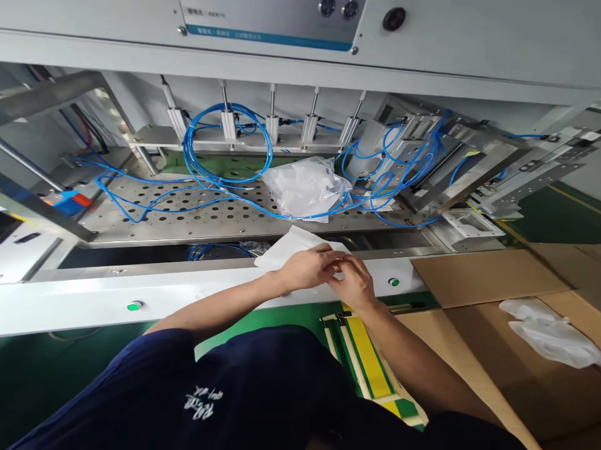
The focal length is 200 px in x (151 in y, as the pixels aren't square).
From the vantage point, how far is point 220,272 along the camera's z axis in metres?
0.492

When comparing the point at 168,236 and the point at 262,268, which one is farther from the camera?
the point at 168,236

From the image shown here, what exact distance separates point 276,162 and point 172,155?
481 millimetres

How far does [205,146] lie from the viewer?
978 mm

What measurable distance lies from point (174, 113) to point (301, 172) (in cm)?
46.0

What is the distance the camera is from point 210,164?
0.796 metres

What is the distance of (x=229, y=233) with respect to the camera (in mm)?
574

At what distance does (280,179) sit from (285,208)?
15.9 cm

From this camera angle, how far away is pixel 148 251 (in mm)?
862

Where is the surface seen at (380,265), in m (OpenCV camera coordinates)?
(0.250, 0.167, 0.641)

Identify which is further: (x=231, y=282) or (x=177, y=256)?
(x=177, y=256)

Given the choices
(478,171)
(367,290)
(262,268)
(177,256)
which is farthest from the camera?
(177,256)

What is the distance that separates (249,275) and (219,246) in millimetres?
514

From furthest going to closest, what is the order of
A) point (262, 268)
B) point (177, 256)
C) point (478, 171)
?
1. point (177, 256)
2. point (478, 171)
3. point (262, 268)

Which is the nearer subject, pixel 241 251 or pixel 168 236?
pixel 168 236

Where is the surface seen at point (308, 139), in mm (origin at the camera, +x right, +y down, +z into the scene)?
(26, -421, 727)

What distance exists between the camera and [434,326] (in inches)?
21.84

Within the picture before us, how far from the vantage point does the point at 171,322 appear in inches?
11.14

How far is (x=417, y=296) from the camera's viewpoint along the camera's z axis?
1353mm

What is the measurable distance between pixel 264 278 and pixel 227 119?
0.660 metres

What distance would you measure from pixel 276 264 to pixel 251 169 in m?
0.603

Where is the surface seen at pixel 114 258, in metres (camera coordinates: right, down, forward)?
(-0.855, 0.206, 0.835)

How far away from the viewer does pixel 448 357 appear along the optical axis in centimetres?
51.6
